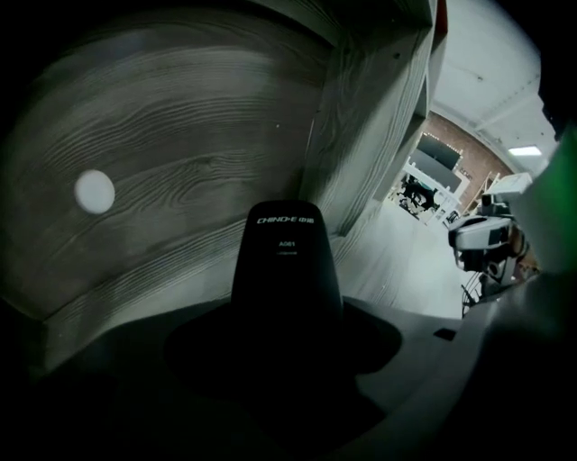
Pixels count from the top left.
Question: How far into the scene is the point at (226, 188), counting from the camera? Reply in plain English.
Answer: Its depth is about 17.5 cm.

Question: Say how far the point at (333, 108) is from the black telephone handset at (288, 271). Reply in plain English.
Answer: It comes to 21.8 cm.

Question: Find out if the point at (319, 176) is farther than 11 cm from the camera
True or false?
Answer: True.

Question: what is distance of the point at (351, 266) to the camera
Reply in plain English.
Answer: Roughly 19.0 cm.

